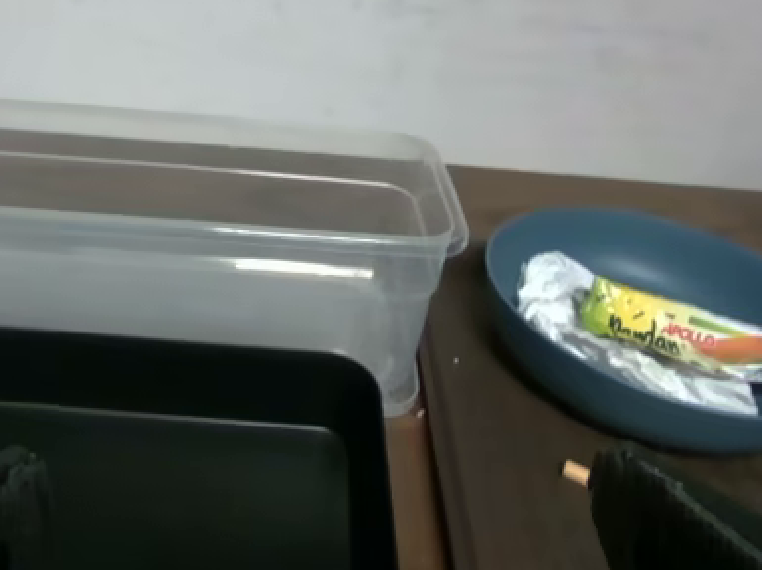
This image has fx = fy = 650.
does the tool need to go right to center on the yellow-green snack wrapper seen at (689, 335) Yes.
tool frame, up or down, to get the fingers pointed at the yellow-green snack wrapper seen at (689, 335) Down.
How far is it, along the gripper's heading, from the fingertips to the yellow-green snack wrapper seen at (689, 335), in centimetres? 23.6 cm.
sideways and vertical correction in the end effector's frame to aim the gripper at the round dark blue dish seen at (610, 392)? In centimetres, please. 14.0 cm right; 12.1 cm down.
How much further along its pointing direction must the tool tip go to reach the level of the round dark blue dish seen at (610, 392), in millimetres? 173 mm.
